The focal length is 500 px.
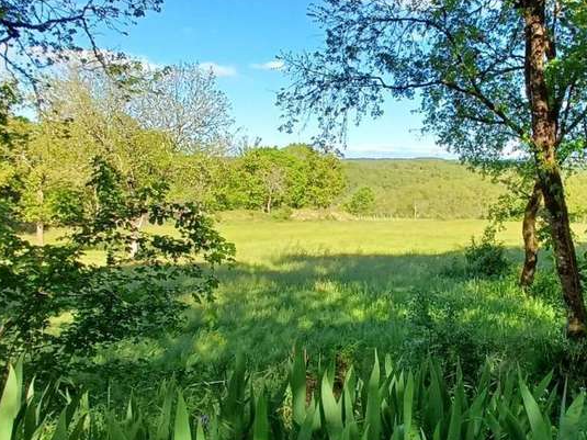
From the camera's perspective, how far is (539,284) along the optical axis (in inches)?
402

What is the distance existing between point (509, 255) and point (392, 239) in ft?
43.9

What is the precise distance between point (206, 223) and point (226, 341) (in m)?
4.57

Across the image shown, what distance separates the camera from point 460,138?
10.2m

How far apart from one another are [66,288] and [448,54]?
17.4ft

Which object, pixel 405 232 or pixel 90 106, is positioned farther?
pixel 405 232

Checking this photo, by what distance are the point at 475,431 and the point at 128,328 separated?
3647 mm

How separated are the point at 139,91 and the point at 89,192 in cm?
163

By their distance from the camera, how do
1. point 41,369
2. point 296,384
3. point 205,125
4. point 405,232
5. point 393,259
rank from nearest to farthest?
point 296,384, point 41,369, point 393,259, point 205,125, point 405,232

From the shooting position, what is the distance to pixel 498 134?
9373 millimetres

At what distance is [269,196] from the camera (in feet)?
239

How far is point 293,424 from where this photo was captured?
6.78 ft

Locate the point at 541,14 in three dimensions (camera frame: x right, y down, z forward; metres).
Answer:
(2.57, -2.11, 4.86)

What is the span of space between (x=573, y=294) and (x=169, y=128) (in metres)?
25.4

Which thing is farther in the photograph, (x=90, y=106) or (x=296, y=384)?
(x=90, y=106)

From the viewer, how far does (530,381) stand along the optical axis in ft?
15.6

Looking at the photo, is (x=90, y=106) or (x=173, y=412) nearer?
(x=173, y=412)

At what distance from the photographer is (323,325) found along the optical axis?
973cm

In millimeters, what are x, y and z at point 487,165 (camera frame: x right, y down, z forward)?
(4461, -1244, 10818)

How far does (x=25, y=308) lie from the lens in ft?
14.4

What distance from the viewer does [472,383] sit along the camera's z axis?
4200 mm

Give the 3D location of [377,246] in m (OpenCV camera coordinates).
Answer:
(5.05, 1.53, 28.19)

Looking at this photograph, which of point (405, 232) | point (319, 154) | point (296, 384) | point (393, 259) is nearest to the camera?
point (296, 384)
